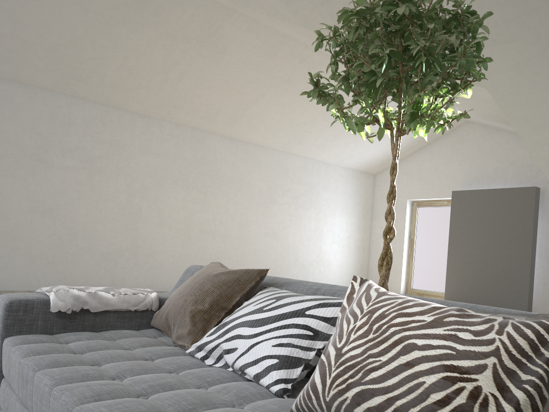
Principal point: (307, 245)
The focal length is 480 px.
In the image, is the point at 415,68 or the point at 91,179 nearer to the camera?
the point at 415,68

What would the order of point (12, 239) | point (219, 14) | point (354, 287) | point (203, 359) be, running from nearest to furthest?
point (354, 287), point (203, 359), point (219, 14), point (12, 239)

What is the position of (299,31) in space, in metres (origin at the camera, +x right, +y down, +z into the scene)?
(-0.10, -2.58, 5.74)

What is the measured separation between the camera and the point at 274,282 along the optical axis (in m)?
1.89

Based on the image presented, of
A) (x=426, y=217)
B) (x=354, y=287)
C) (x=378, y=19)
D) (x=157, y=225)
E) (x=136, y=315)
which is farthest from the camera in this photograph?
(x=426, y=217)

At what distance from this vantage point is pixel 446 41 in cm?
168

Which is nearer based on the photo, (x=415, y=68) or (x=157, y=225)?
(x=415, y=68)

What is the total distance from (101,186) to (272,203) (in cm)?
321

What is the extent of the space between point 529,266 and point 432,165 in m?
3.05

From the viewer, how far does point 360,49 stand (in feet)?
5.93

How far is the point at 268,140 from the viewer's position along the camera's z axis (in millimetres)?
8874

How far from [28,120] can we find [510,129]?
25.0 ft

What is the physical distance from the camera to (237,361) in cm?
140

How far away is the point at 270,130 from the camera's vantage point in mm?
8547

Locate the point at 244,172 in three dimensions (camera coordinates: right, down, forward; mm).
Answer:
(-1157, -1347, 8783)

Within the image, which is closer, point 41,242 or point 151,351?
point 151,351

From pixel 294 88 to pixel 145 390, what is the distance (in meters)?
6.88

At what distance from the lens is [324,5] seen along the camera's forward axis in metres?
4.98

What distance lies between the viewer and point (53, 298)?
1835mm

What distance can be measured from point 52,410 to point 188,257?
23.1 feet

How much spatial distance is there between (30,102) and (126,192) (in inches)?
68.0

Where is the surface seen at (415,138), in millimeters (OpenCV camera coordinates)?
(2241, -2209, 9845)

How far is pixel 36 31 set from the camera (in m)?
5.59
